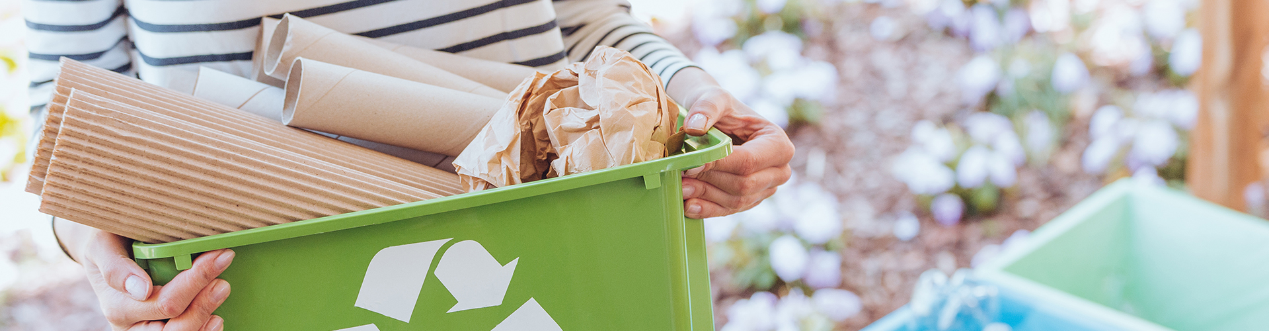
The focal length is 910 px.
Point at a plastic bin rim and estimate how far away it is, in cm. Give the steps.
Pixel: (442, 205)
Edge pixels: (137, 256), (726, 149)
Size in the image = √((726 − 137)² + (256 − 149)²) = 599 px
Physical size ≈ 41.0 cm
Depth = focal length × physical size ÷ size in the image = 910 × 41.0 ÷ 599 = 62.3 cm
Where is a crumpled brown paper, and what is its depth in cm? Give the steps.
Pixel: (574, 122)
Edge pixels: (455, 165), (663, 92)
Size in the image = √((663 − 455)² + (165 − 92)²) = 220 px
Physical size ≈ 17.1 cm
Depth = focal length × physical size ÷ size in the image = 910 × 17.1 ÷ 220 = 70.7 cm
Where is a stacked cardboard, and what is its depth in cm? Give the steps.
Pixel: (198, 165)
Edge pixels: (38, 147), (457, 192)
Size in the image = √((457 − 38)² + (192 − 147)²) = 421 px
Physical size ≈ 28.4 cm
Depth = focal length × physical size ÷ size in the image = 910 × 28.4 ÷ 421 = 61.4 cm
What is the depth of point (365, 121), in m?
0.753
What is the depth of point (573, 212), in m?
0.660
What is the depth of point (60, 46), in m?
0.921
